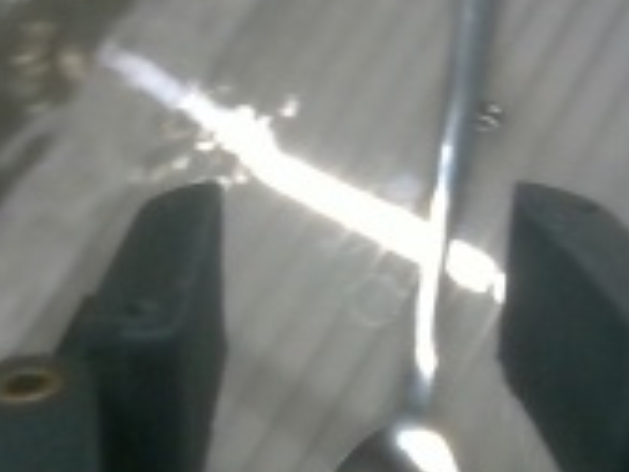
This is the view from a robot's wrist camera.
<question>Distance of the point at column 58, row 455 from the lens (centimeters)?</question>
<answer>6.1</answer>
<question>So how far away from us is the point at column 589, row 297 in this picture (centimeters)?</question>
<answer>8.0</answer>
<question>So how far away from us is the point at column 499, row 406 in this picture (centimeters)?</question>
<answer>18.9</answer>
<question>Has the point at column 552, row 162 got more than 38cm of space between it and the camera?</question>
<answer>no</answer>
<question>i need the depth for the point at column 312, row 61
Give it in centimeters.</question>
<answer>22.0</answer>
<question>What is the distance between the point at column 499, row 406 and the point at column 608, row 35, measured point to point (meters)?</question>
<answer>0.098</answer>
